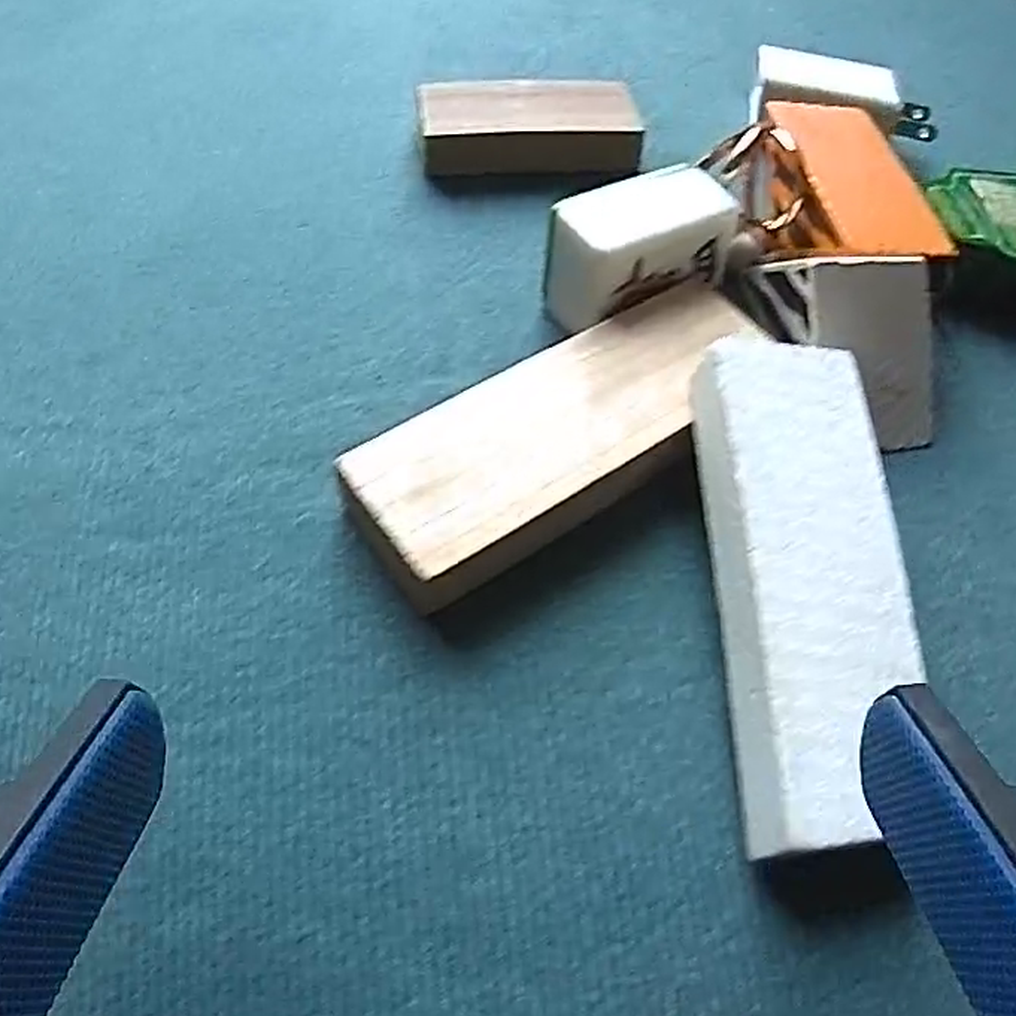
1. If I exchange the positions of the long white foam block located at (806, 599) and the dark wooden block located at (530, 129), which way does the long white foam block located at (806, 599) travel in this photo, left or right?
left
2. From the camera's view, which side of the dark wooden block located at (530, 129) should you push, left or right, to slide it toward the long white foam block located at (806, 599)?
left
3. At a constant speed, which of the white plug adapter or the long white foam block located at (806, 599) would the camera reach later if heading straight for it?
the white plug adapter
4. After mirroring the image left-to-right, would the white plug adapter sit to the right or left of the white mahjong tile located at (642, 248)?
left
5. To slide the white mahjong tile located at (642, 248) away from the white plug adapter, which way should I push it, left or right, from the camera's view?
left
